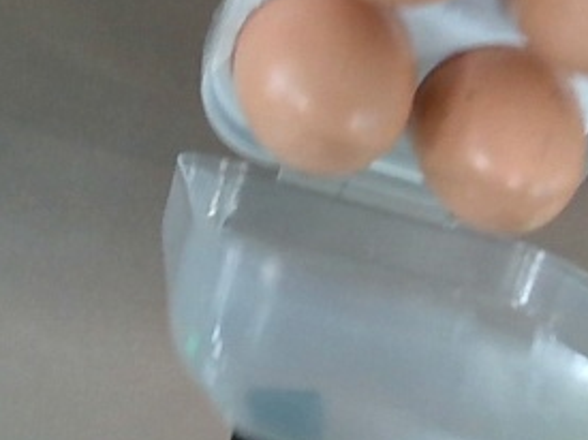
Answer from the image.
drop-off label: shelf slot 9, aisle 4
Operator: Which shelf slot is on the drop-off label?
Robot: The label says shelf slot 9.
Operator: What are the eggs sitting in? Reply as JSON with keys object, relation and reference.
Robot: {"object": "eggs", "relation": "in", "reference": "carton"}
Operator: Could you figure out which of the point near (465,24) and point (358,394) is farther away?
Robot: the point near (465,24)
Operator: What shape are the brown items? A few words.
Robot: Rounded, egg-shaped ovals.
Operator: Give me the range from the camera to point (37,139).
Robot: about 0.249 m
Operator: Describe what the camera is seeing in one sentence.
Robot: A slightly blurry view of brown eggs in an open clear plastic carton on a plain grey-brown surface.
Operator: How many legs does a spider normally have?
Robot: A spider normally has eight legs.
